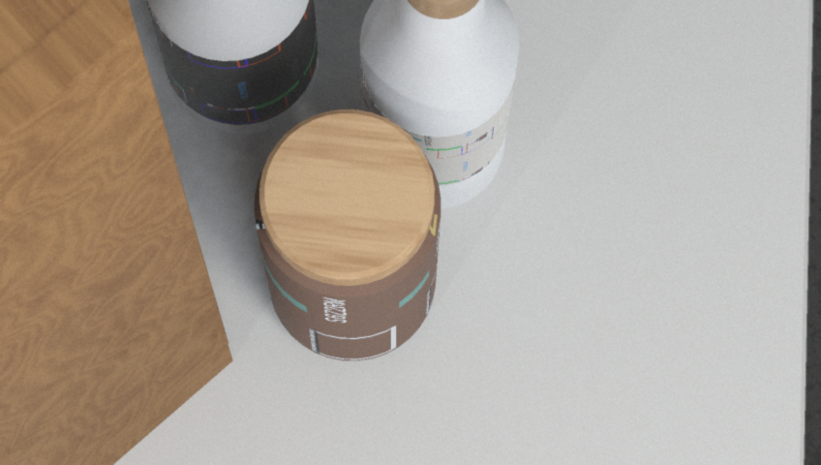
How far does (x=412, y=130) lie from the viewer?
1.054 meters

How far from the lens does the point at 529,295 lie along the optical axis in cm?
116.0

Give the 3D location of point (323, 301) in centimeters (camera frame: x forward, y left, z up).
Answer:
(103.7, 3.2, -2.6)

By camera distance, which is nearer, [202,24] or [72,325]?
[72,325]

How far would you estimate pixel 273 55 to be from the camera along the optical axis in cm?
108.2

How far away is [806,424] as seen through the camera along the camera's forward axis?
196.2cm

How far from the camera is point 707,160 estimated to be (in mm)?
1174

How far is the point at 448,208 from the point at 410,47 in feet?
0.576

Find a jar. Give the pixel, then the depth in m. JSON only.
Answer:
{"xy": [349, 233], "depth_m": 1.009}

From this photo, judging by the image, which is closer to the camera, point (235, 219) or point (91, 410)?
point (91, 410)

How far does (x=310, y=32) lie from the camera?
1.112 m

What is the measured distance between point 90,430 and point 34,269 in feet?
0.803

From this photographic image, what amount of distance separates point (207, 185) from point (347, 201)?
0.170 meters

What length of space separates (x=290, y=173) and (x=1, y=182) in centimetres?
29.1

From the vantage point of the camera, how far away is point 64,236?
0.816 m

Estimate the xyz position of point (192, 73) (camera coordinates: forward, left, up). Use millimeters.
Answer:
(1101, 87, 63)

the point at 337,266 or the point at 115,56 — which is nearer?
the point at 115,56

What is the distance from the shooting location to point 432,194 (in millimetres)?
1014
